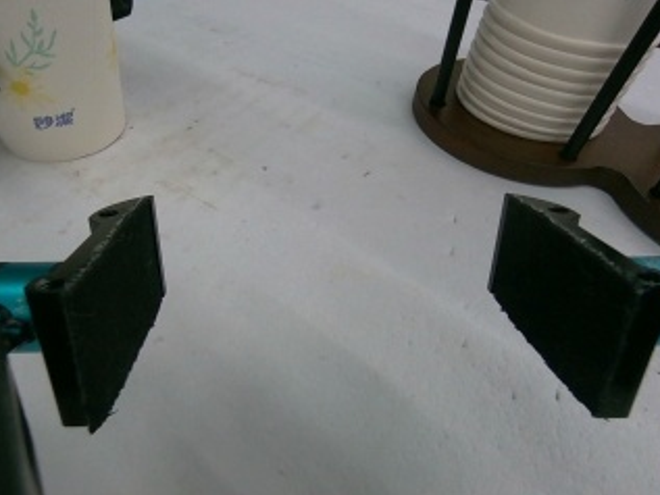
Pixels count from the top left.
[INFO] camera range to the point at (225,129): 0.212 m
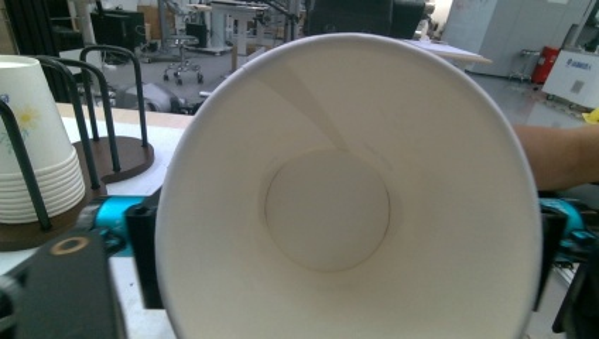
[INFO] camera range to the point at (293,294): 0.095 m
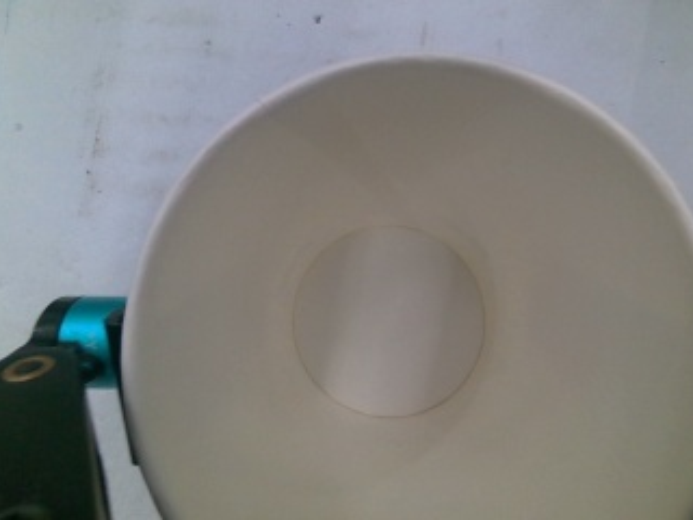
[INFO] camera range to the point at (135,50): 0.149 m
